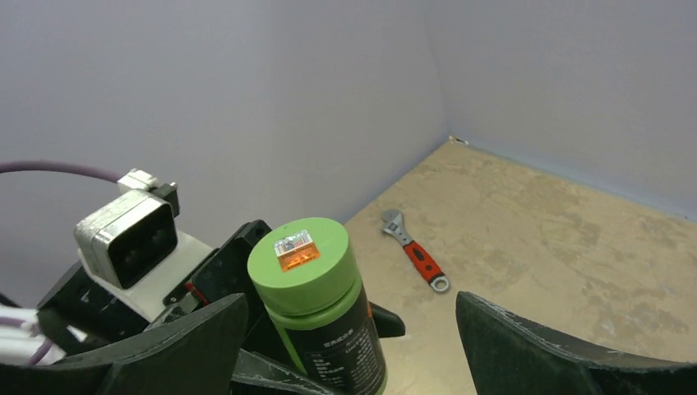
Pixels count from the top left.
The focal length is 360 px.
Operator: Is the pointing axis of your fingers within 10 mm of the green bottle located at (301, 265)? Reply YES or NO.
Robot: NO
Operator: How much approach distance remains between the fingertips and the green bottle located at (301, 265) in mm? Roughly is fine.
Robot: 15 mm
